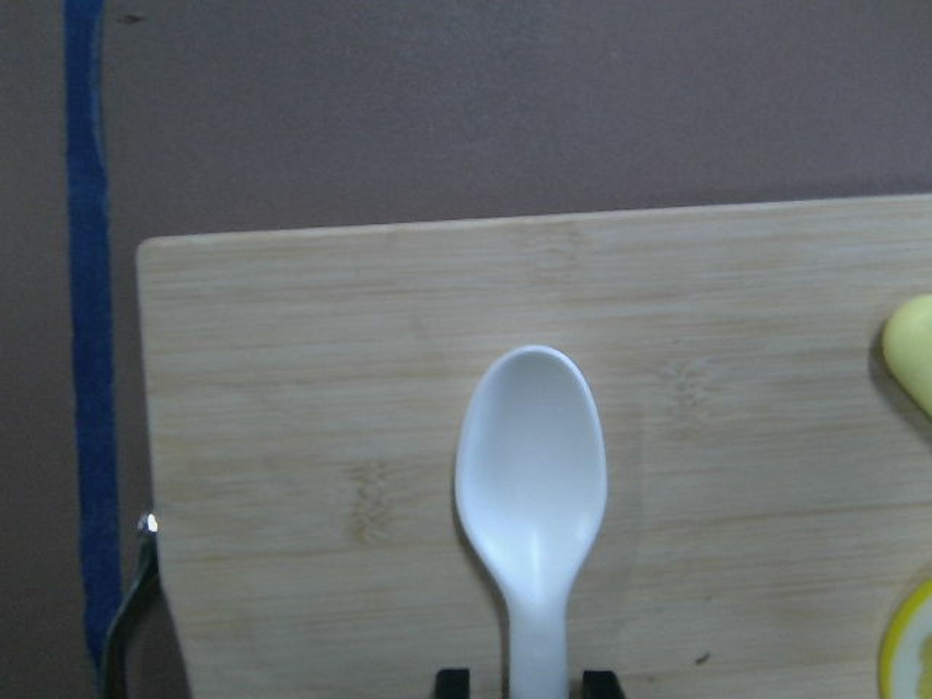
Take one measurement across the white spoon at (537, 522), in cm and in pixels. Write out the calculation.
True span ≈ 3.1 cm
Edges: (459, 522), (602, 522)
Span in pixels = 602 − 459 = 143 px
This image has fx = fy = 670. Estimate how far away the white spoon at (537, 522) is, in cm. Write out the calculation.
Depth = focal length × true span / span in pixels = 670 × 3.1 / 143 = 14.5 cm
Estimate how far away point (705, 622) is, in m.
0.159
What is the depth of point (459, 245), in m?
0.153
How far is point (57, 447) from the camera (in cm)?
16.4
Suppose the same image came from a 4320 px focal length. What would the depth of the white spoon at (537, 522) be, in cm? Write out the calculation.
Depth = focal length × true span / span in pixels = 4320 × 3.1 / 143 = 93.7 cm
